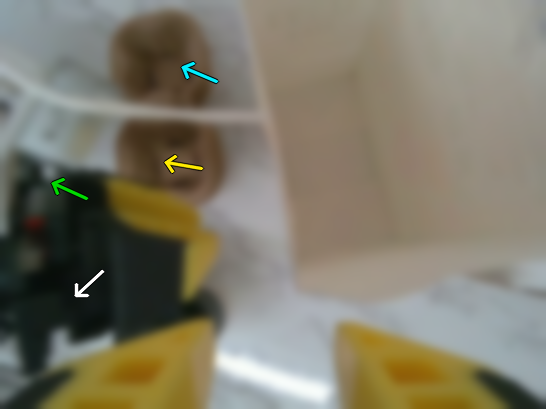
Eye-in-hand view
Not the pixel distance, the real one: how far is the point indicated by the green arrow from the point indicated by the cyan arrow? approximately 27.0cm
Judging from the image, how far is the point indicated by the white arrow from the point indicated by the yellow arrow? approximately 25.8cm
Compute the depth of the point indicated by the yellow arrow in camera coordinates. approximately 38.5cm
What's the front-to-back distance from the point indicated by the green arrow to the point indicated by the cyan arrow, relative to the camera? approximately 22.2cm
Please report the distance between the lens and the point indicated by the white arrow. approximately 14.7cm
